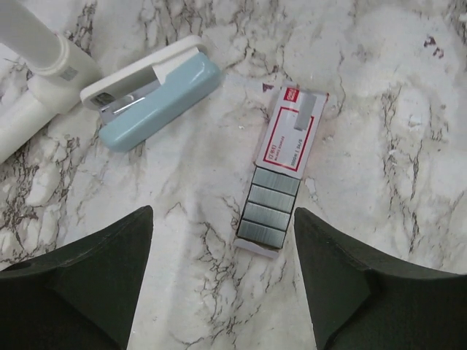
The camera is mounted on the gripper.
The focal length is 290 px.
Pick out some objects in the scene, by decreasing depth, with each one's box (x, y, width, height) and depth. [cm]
- light blue stapler: [80, 36, 141, 116]; 21.6 cm
- box of staples: [234, 85, 94, 173]; 21.0 cm
- white stand: [0, 0, 101, 163]; 19.5 cm

